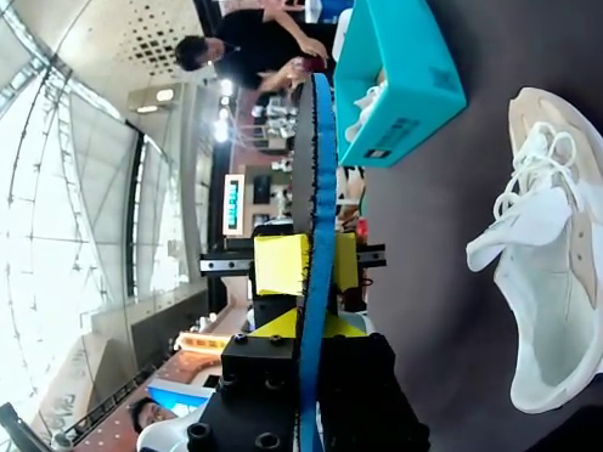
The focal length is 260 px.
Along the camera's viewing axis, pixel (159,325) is 217.5in out.
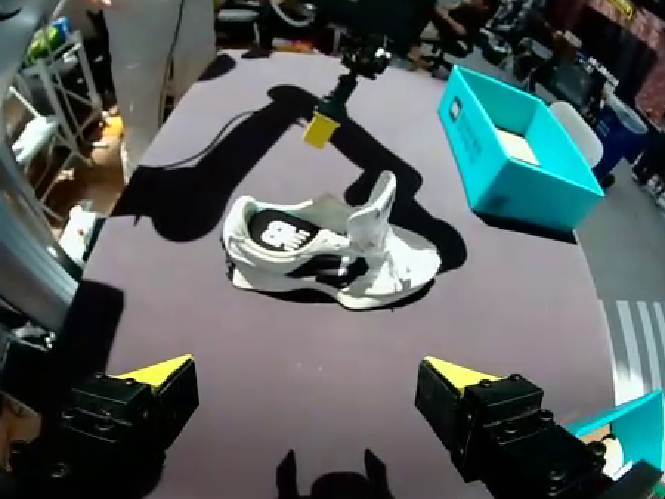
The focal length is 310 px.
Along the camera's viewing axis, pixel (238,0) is 101.6in out.
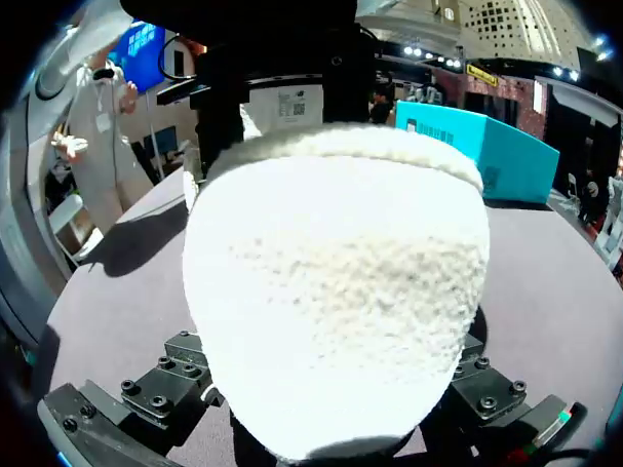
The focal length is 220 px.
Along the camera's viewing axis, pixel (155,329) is 4.9in out.
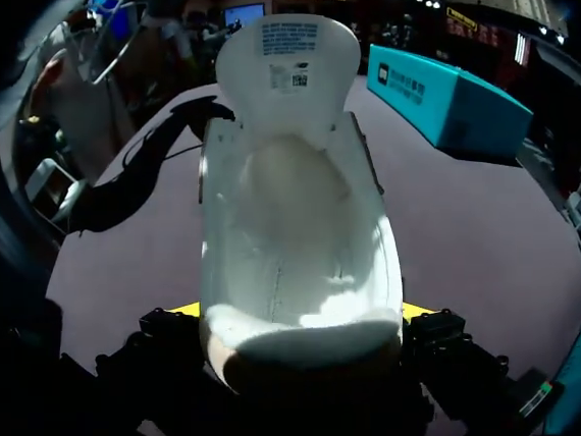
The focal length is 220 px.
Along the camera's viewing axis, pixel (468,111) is 8.9in out.
